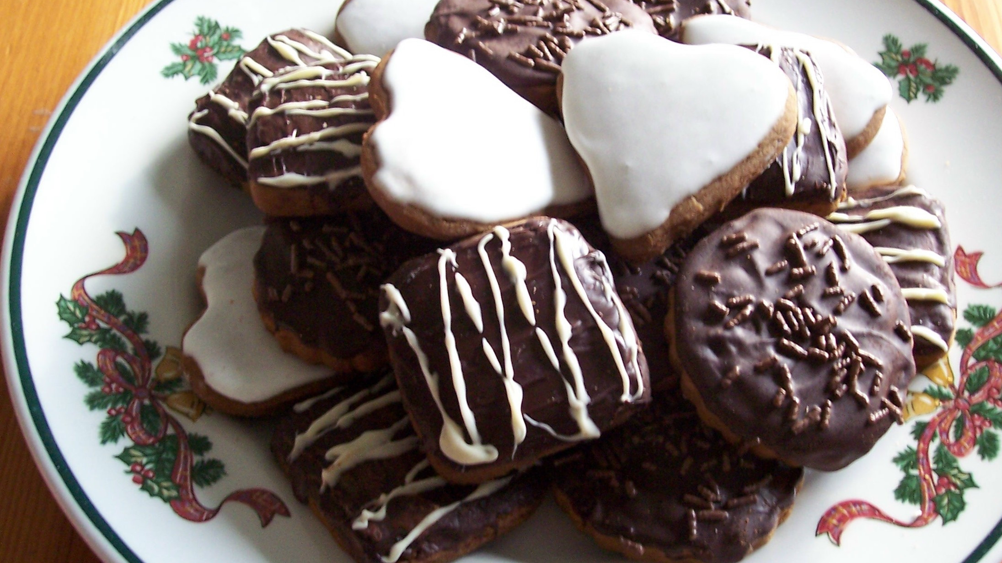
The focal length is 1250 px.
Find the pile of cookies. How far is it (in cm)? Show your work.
Pixel: (563, 260)
Endpoints: (204, 255), (950, 271)
Span in the image = sqrt((950 - 204)**2 + (271 - 255)**2) = 746 px
Physical span ~ 18.6 cm
Distance from the camera = focal length * physical span / span in the image = 1250 * 18.6 / 746 = 31.2 cm
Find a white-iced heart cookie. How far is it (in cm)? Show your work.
Pixel: (671, 130)
Endpoints: (582, 156), (792, 92)
Span in the image = sqrt((792 - 582)**2 + (156 - 92)**2) = 220 px
Physical span ~ 5.4 cm
Distance from the camera = focal length * physical span / span in the image = 1250 * 5.4 / 220 = 30.7 cm
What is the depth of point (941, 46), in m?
0.370
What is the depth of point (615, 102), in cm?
30.8
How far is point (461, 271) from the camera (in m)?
0.297
